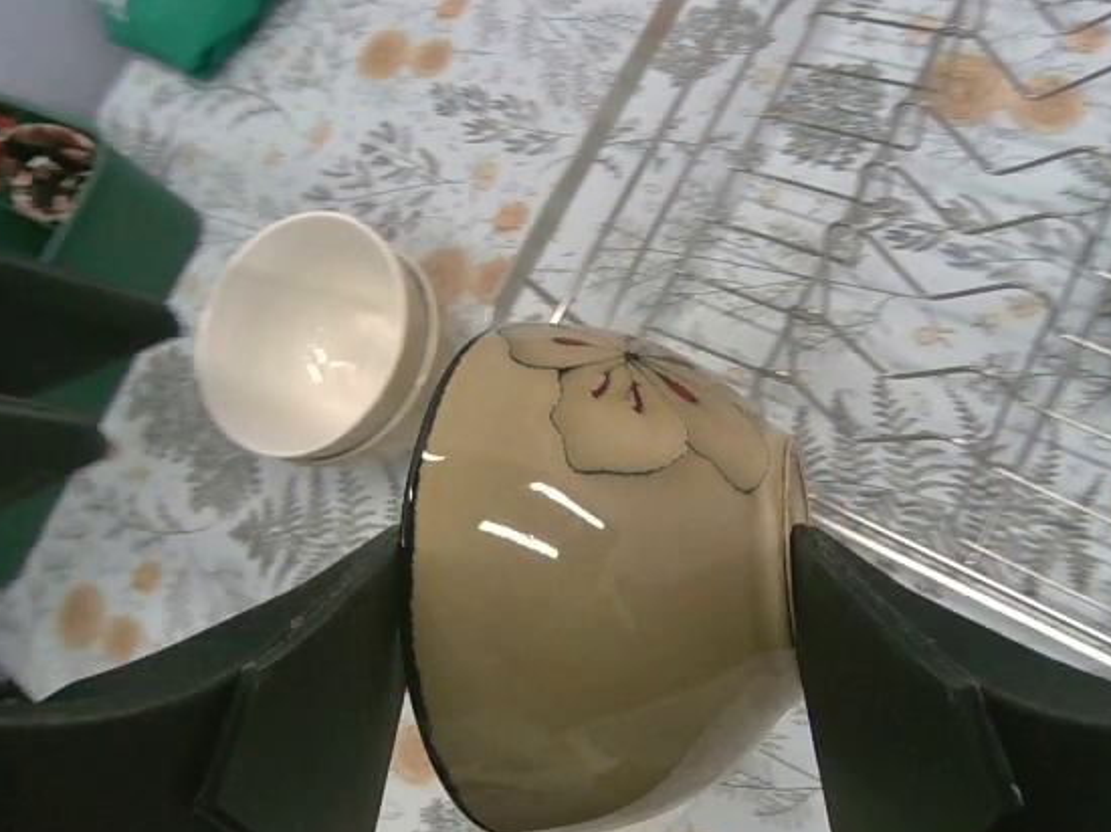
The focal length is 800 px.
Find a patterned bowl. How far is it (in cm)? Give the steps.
Position in the image: (602, 505)
Edges: (411, 588), (788, 604)
Size in the image = √((788 - 411)² + (604 - 588)²) = 377 px
Real size ≈ 6.5 cm
Depth = focal length × real size / size in the image = 800 × 6.5 / 377 = 13.8 cm
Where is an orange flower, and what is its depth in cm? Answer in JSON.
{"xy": [382, 55], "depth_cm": 52.0}
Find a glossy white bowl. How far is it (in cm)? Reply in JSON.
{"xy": [306, 338], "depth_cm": 42.5}
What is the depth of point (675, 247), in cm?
40.8
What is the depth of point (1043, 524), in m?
0.318
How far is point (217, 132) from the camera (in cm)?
55.7
